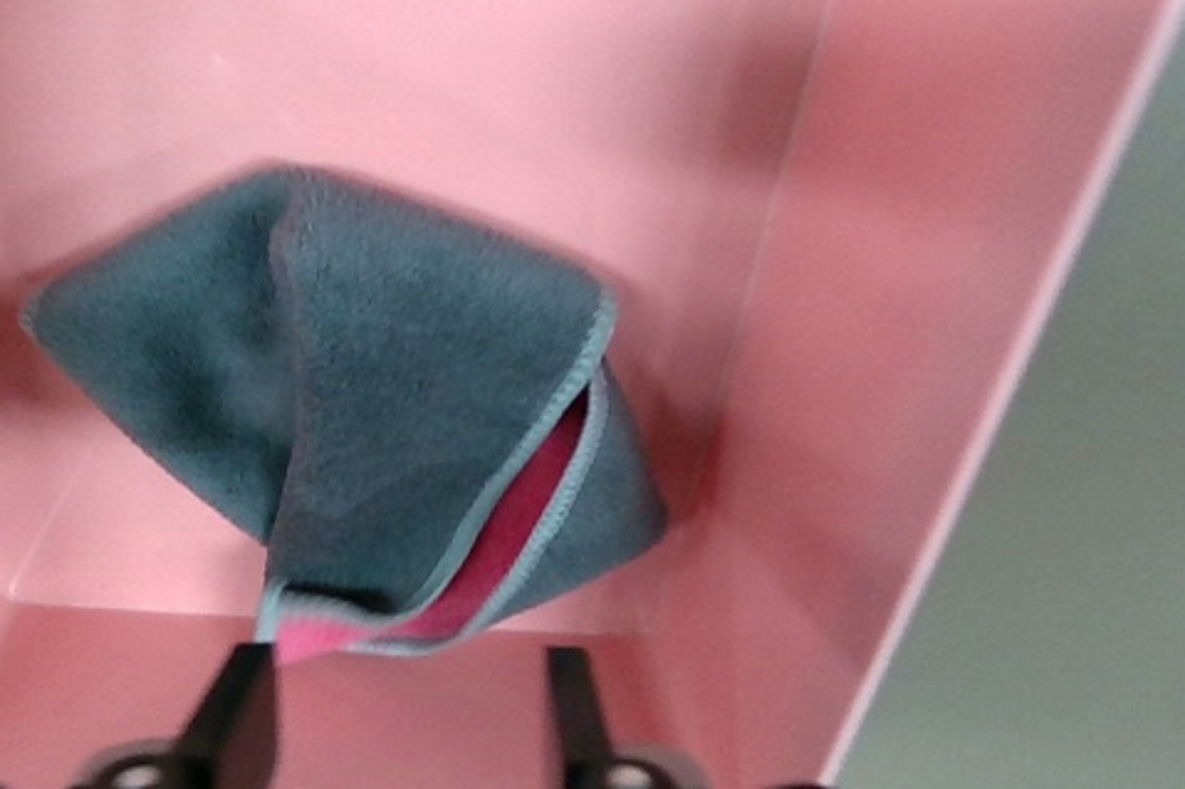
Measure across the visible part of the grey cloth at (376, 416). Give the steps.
Physical size: about 14.5 cm
Edges: (244, 179), (491, 622)
Apparent size = sqrt((491 - 244)^2 + (622 - 179)^2) = 507 px
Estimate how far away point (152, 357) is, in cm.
25.9
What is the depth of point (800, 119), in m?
0.25
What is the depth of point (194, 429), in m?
0.27
